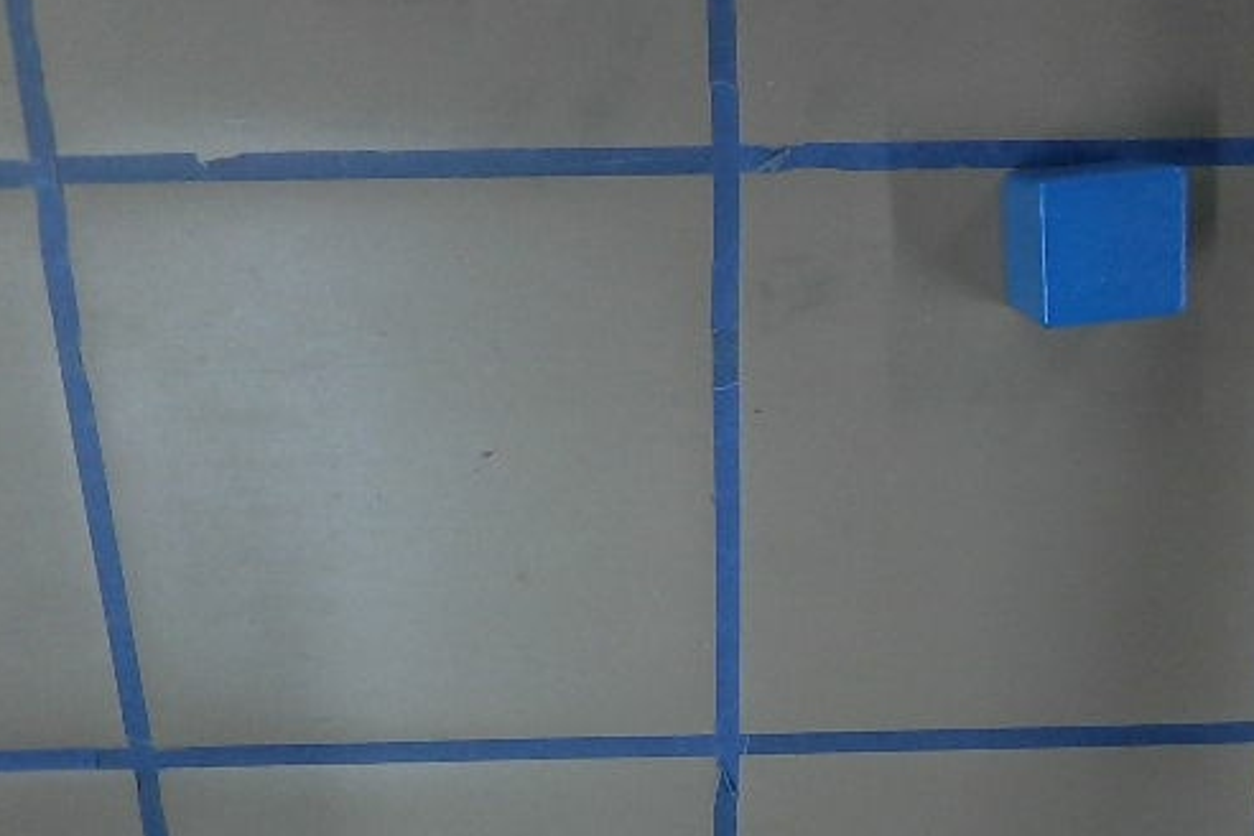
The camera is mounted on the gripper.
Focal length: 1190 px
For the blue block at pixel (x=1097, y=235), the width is 60 mm.
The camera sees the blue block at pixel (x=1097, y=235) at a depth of 392 mm.
